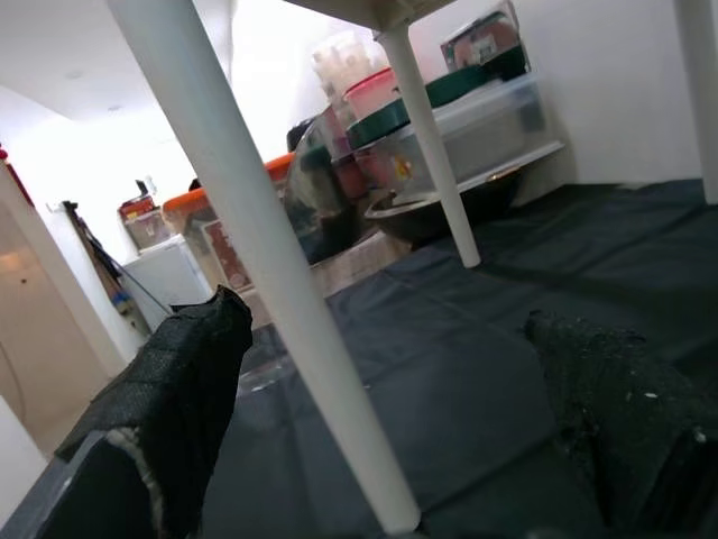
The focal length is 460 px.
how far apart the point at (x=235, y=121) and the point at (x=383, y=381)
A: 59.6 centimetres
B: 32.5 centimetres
B
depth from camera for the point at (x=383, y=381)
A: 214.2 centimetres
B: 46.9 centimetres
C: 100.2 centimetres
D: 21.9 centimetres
B
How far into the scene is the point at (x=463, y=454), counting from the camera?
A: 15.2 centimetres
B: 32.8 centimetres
B
